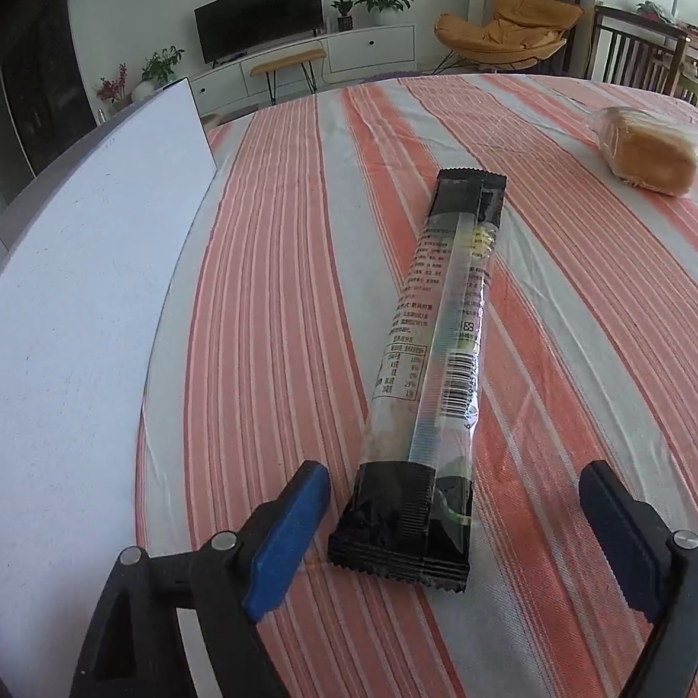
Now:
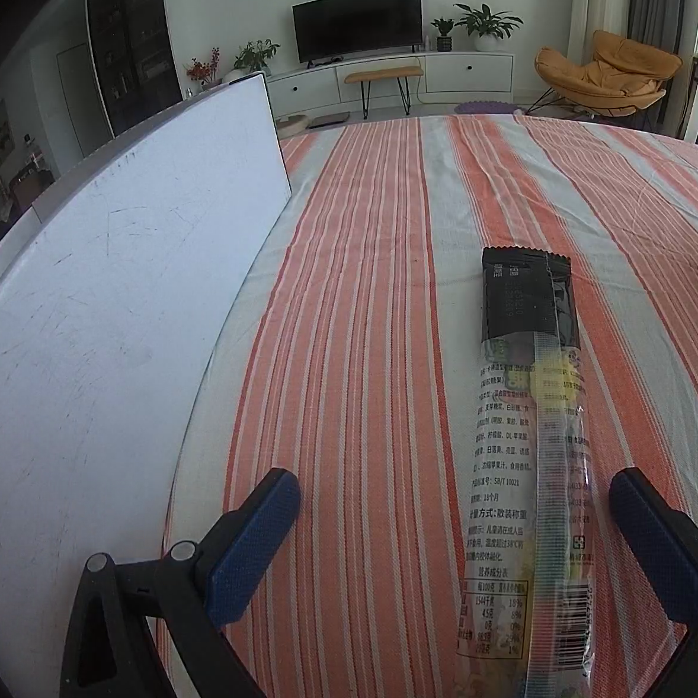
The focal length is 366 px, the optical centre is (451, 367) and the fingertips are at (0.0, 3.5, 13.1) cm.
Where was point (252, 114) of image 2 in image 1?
[180, 115]
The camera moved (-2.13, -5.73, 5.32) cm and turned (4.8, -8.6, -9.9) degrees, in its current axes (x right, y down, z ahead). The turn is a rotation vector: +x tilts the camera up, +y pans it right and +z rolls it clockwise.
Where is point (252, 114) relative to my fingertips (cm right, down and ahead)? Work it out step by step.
Match in image 1: (180, 115)
Lens distortion: too large to triangulate
Depth ≈ 15.2 cm
Right of the camera ≈ -11.7 cm
Down from the camera ≈ -14.9 cm
From the fingertips = (right, down, depth) - fingertips = (-11.7, -14.9, 15.2) - (0.0, 3.5, 13.1) = (-11.7, -18.4, 2.1) cm
Would closing now pinch that exact spot? no
